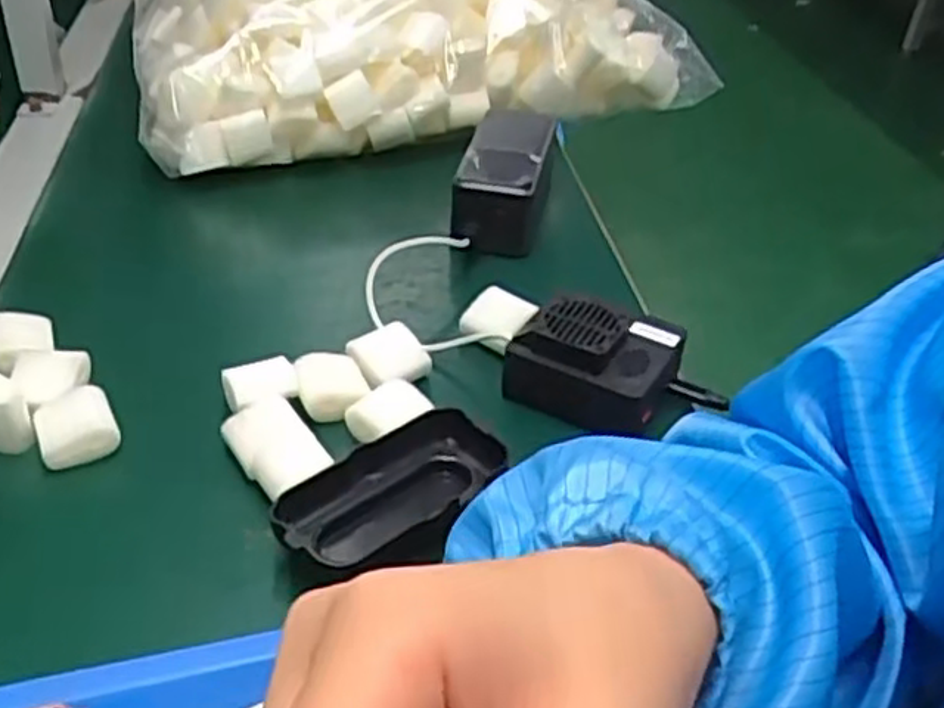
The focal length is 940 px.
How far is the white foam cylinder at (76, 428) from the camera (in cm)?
46.7
